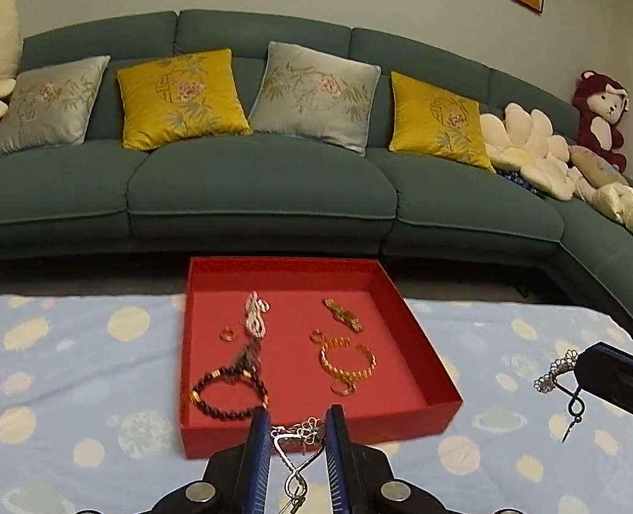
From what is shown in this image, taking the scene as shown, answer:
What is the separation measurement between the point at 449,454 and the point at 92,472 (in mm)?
316

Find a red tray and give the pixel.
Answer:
(438,398)

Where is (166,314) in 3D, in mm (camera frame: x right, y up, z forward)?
(-174, -63, 412)

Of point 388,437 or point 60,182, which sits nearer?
point 388,437

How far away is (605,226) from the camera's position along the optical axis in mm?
1148

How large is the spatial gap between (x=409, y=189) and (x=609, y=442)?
32.90 inches

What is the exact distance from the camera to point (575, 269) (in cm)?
108.4

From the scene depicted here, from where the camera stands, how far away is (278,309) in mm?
452

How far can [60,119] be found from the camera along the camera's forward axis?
998 millimetres

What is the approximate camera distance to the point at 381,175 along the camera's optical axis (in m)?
1.07

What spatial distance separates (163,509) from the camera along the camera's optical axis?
6.2 centimetres

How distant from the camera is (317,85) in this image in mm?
1232

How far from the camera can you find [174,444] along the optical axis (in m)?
0.27

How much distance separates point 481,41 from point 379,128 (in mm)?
877

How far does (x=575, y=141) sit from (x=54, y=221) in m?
2.40

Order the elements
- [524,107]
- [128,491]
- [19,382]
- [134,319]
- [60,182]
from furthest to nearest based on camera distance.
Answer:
[524,107] > [60,182] > [134,319] > [19,382] > [128,491]

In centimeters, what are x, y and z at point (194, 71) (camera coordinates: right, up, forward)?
(-40.4, 66.1, 115.8)

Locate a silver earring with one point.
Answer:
(292, 466)

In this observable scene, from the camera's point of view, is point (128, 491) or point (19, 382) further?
point (19, 382)

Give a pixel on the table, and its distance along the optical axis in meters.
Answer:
[54,404], 0.274 meters
